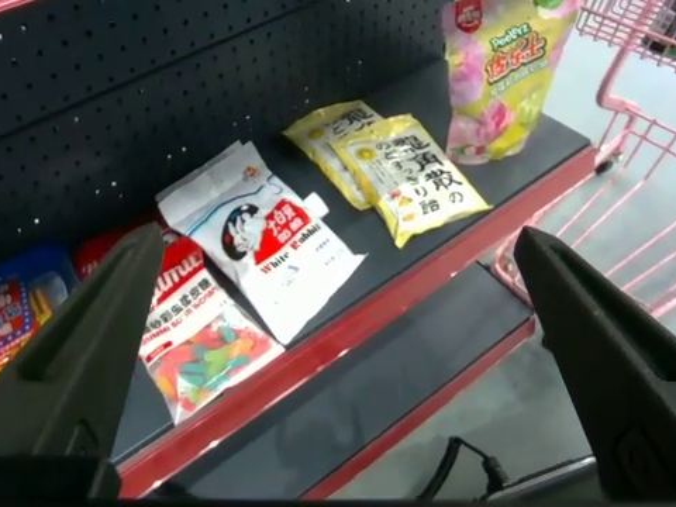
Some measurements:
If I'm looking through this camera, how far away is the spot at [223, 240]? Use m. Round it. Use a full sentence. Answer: Seen from the camera, the spot at [223, 240] lies at a depth of 0.51 m.
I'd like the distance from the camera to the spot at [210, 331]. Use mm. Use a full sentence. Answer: The spot at [210, 331] sits 466 mm from the camera.
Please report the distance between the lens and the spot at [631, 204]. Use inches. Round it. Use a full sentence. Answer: The z-distance from the camera to the spot at [631, 204] is 48 in.
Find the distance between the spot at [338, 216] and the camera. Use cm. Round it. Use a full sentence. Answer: The spot at [338, 216] is at a depth of 58 cm.
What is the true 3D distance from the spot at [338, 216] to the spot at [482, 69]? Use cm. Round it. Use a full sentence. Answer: The spot at [482, 69] lies at a distance from the spot at [338, 216] of about 24 cm.
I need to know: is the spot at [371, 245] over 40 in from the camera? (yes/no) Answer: no
